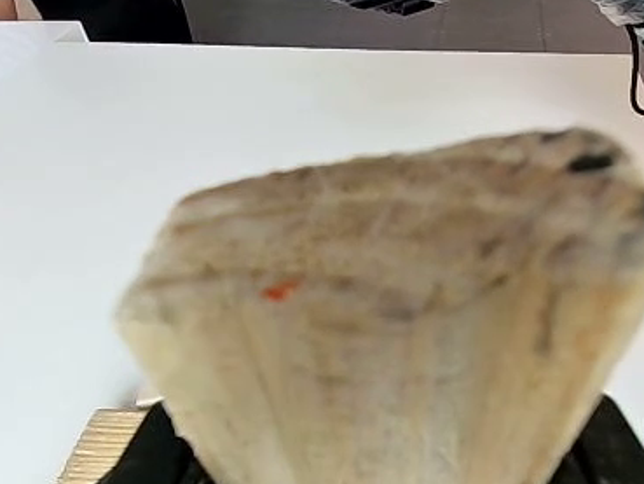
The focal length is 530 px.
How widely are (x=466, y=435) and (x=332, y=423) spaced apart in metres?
0.01

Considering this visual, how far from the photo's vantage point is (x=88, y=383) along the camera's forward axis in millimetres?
352

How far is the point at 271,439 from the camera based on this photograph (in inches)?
2.29

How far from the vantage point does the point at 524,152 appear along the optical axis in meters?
0.06

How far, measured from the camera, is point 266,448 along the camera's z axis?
59mm

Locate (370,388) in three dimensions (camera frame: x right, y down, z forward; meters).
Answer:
(0.005, 0.015, 0.053)

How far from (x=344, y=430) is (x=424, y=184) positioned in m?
0.03

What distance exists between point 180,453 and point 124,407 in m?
0.27

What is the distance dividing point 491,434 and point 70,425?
338 mm

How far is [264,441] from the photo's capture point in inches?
2.31

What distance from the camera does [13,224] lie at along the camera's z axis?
499mm

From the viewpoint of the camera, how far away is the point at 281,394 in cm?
5.5

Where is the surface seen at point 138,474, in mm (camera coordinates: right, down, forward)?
(-21, 27, 59)

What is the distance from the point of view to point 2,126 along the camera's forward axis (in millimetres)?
645

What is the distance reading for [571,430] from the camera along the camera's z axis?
5.8 cm

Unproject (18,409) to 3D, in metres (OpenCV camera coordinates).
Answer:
(-0.193, 0.107, 0.343)
